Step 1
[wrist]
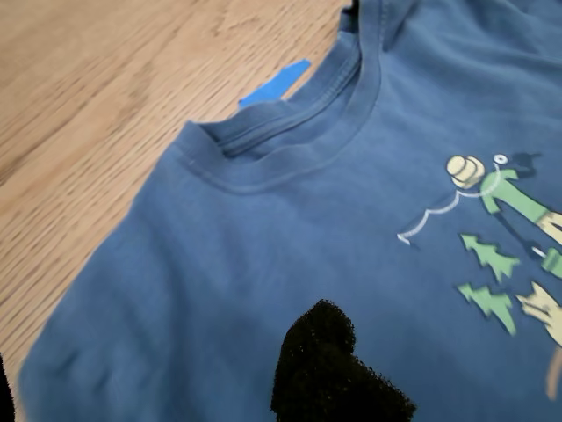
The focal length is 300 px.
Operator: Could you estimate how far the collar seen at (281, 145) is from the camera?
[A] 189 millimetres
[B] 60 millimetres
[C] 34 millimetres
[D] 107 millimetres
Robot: [A] 189 millimetres
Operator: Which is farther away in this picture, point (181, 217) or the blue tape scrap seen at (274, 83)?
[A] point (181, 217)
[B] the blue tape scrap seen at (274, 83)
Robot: [B] the blue tape scrap seen at (274, 83)
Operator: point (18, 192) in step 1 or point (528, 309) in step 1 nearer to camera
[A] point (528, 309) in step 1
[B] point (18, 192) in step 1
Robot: [A] point (528, 309) in step 1
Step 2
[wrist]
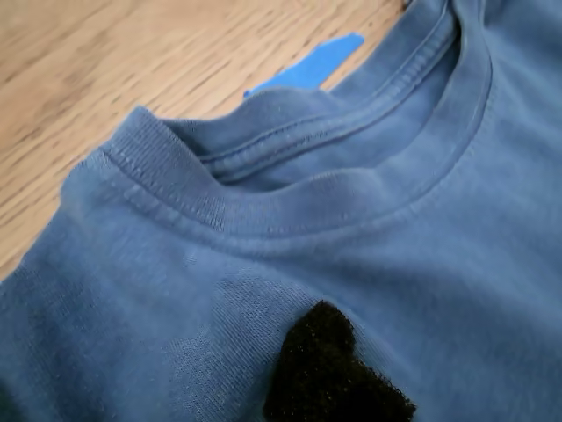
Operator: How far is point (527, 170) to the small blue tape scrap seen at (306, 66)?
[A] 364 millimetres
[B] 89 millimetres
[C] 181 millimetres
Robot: [B] 89 millimetres
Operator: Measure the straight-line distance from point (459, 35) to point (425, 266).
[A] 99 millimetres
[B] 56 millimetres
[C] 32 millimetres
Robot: [A] 99 millimetres
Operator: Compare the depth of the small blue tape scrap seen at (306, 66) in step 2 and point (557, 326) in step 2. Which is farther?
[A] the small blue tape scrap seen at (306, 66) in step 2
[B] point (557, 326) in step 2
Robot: [A] the small blue tape scrap seen at (306, 66) in step 2
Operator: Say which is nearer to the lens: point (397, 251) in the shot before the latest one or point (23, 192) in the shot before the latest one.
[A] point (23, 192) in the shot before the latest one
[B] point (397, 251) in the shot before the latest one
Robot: [B] point (397, 251) in the shot before the latest one
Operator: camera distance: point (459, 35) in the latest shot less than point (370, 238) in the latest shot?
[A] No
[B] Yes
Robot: [A] No
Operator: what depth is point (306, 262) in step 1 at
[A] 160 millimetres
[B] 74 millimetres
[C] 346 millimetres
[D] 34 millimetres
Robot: [A] 160 millimetres
